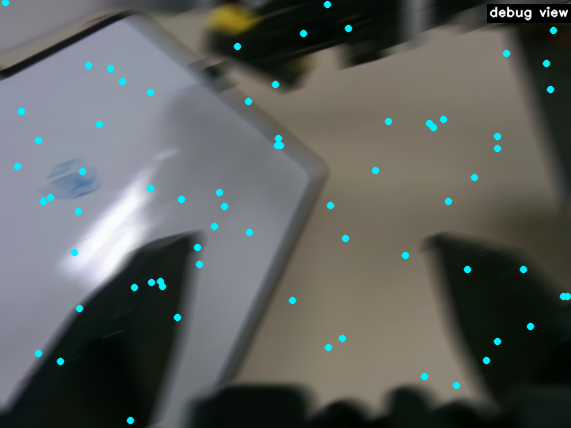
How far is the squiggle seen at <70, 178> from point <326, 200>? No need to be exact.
18 cm
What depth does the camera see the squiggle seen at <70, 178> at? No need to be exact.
19 cm
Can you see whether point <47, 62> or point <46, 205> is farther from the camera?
Point <47, 62>
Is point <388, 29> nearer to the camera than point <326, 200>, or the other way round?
Point <388, 29>
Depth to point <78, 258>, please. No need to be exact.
18 cm
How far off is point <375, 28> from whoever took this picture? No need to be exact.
19 cm
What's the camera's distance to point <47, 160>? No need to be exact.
19 cm
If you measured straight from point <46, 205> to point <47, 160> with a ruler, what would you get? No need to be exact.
3 cm
